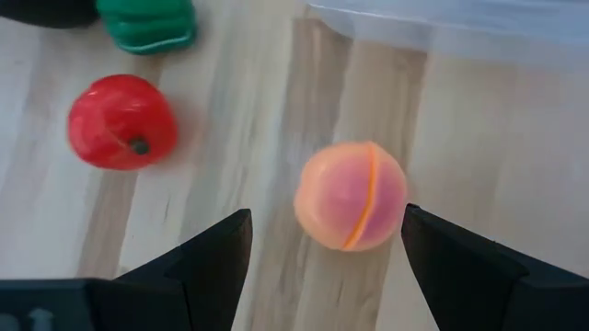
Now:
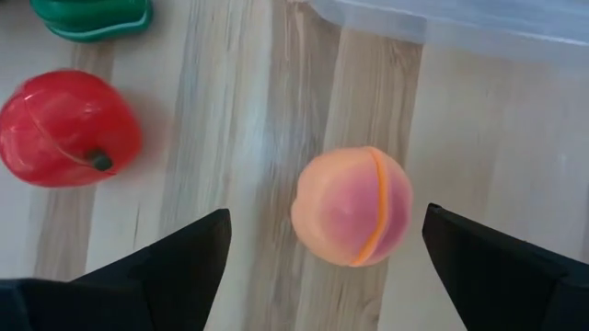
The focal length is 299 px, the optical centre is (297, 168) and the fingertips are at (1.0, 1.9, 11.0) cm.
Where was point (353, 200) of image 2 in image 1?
[346, 187]
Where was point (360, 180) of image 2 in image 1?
[353, 169]
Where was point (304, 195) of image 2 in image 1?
[305, 183]
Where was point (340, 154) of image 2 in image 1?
[340, 146]
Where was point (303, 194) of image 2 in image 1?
[304, 182]
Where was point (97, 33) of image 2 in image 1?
[150, 47]
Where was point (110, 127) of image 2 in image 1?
[151, 119]
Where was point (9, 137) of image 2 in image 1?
[76, 124]
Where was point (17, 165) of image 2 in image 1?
[80, 147]
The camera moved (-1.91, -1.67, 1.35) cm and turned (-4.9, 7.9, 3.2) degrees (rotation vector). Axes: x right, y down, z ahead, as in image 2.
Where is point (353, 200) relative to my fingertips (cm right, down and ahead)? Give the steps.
In image 1: (346, 187)
Lens distortion: small
Corrected for the turn = (346, 187) rotated by (4.9, -7.9, -3.2) degrees = (305, 160)
Parallax in x = 305 - 353 = -48 px
Pixels from centre = 305 - 297 = 8 px
Depth = (focal length * move right - pixels from centre * move ahead) / parallax = (299 * (-1.91) - 8 * 1.35) / (-48) = (-571.09 - 10.8) / (-48) = -581.89 / (-48) = 12.1 cm
Right of the camera = (x - centre x) * depth / focal length = (353 - 297) * 12.1 / 299 = 2.3 cm
Down from the camera = (y - centre y) * depth / focal length = (200 - 168) * 12.1 / 299 = 1.3 cm
From the fingertips = (right, down, depth) - fingertips = (2.3, 1.3, 12.1) - (1.0, 1.9, 11.0) = (1.3, -0.6, 1.1) cm
If I closed now, would that point be between the fingertips? maybe
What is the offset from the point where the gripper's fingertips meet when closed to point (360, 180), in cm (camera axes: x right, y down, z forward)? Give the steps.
In image 1: (353, 169)
Lens distortion: small
Corrected for the turn = (353, 169) rotated by (4.9, -7.9, -3.2) degrees = (311, 142)
Parallax in x = 311 - 360 = -49 px
Pixels from centre = 311 - 297 = 14 px
Depth = (focal length * move right - pixels from centre * move ahead) / parallax = (299 * (-1.91) - 14 * 1.35) / (-49) = (-571.09 - 18.9) / (-49) = -589.99 / (-49) = 12.0 cm
Right of the camera = (x - centre x) * depth / focal length = (360 - 297) * 12.0 / 299 = 2.5 cm
Down from the camera = (y - centre y) * depth / focal length = (180 - 168) * 12.0 / 299 = 0.5 cm
From the fingertips = (right, down, depth) - fingertips = (2.5, 0.5, 12.0) - (1.0, 1.9, 11.0) = (1.5, -1.4, 1.0) cm
If I closed now, would that point be between the fingertips? maybe
